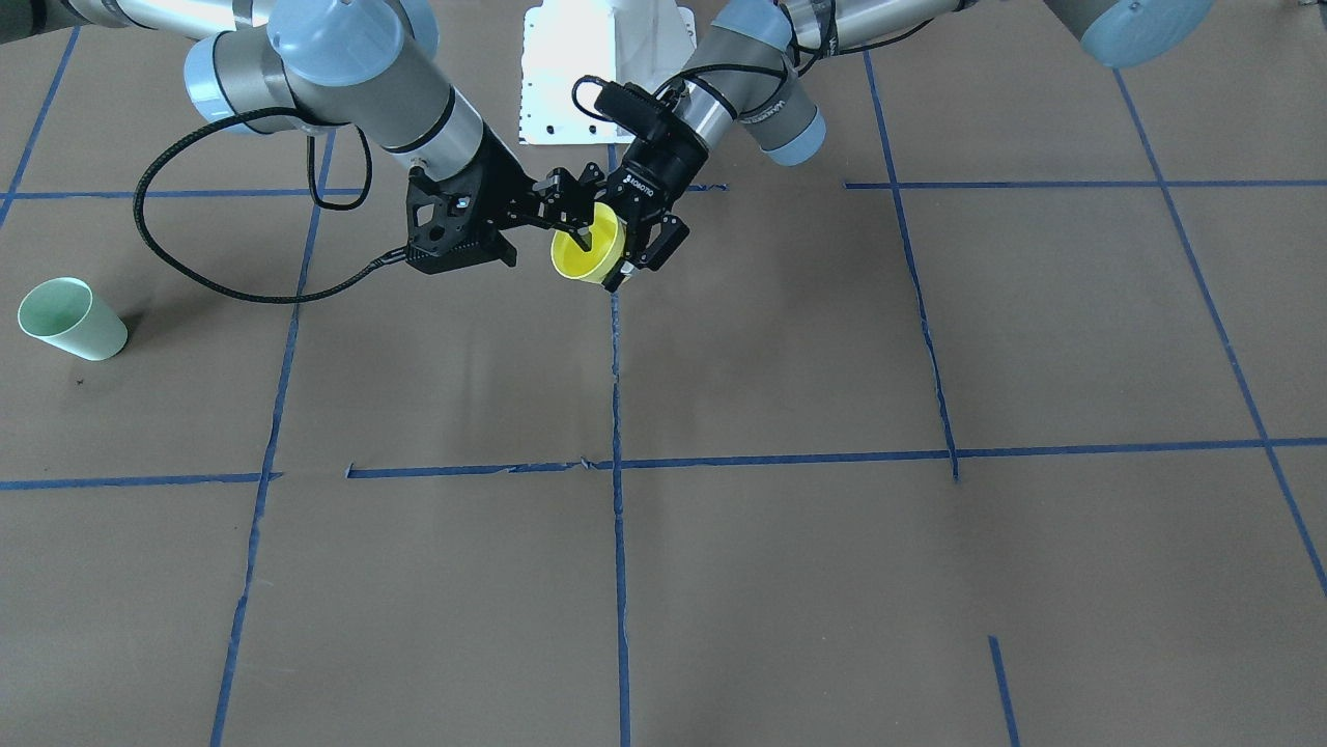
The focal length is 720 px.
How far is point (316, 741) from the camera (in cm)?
70.6
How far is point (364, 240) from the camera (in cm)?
94.7
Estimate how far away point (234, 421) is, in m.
0.84
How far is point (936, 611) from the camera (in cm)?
78.2
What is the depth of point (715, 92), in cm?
72.0
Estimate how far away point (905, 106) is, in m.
1.08
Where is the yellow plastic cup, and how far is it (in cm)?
(606, 227), 76.8 cm
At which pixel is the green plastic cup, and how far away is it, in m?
(62, 311), 0.832 m
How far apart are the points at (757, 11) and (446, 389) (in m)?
0.54
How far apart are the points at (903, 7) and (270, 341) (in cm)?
86.3
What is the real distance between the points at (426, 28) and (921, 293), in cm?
66.7
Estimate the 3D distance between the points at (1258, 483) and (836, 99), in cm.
74.5
